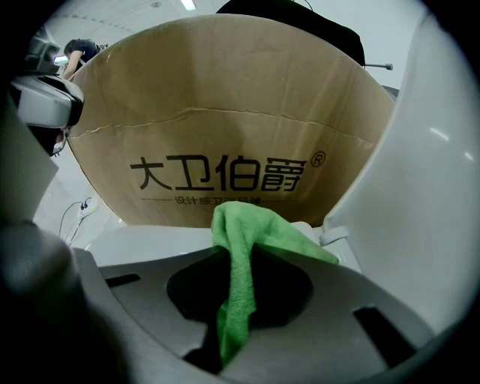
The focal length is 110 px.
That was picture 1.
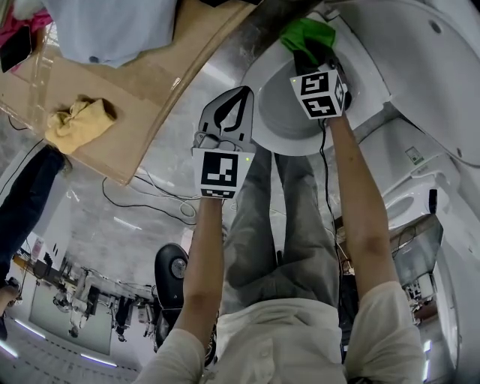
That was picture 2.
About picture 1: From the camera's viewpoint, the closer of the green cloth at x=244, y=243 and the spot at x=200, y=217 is the green cloth at x=244, y=243.
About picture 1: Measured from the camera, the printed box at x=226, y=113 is 5 inches away.
